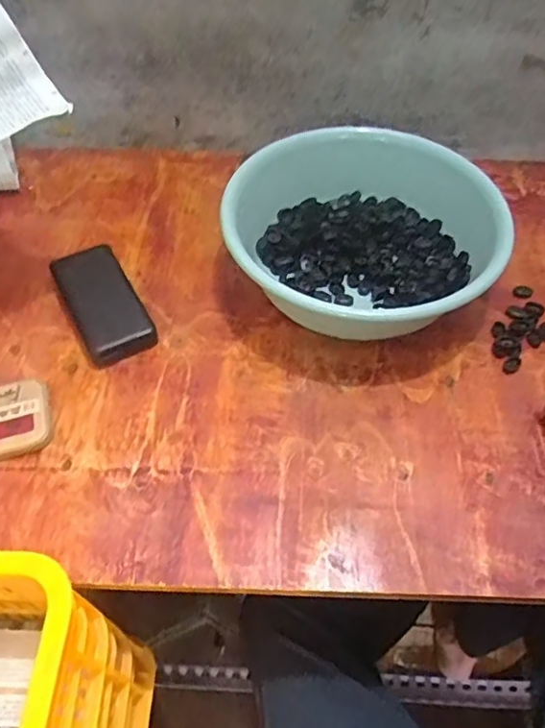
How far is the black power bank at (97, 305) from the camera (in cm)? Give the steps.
Endpoints: (76, 251), (129, 356)
Physical size ≈ 13.1 cm
Size in pixels = √((129 − 76)² + (356 − 251)²) = 118 px
Focal length ≈ 580 px
Distance = focal length × physical size / size in pixels = 580 × 13.1 / 118 = 64.4 cm
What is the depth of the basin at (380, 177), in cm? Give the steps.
Endpoints: (222, 233), (514, 233)
Physical size ≈ 33.0 cm
Size in pixels = 514 − 222 = 292 px
Distance = focal length × physical size / size in pixels = 580 × 33.0 / 292 = 65.5 cm
